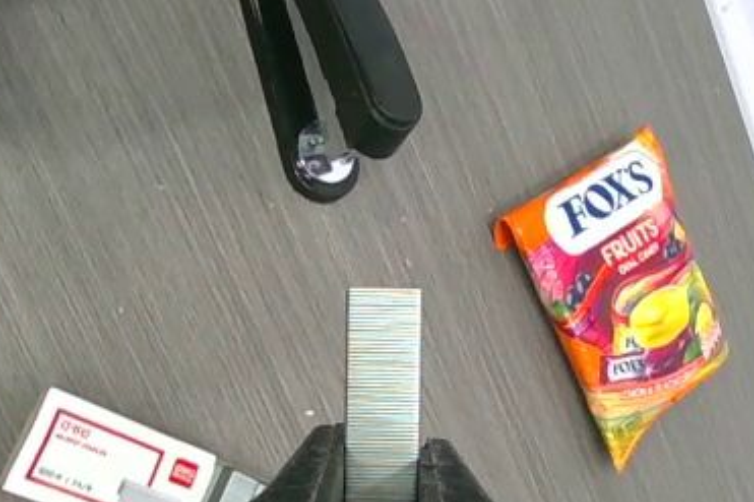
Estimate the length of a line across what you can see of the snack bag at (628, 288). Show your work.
Real span ≈ 14.0 cm
Endpoints: (570, 180), (685, 392)
Span in pixels = √((685 - 570)² + (392 - 180)²) = 241 px
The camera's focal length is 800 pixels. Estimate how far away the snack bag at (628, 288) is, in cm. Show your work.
Depth = focal length × real span / span in pixels = 800 × 14.0 / 241 = 46.5 cm
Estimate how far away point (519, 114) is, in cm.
44.1
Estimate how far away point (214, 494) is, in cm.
31.8
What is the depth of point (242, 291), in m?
0.338
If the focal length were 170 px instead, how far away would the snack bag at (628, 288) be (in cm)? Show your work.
Depth = focal length × real span / span in pixels = 170 × 14.0 / 241 = 9.9 cm
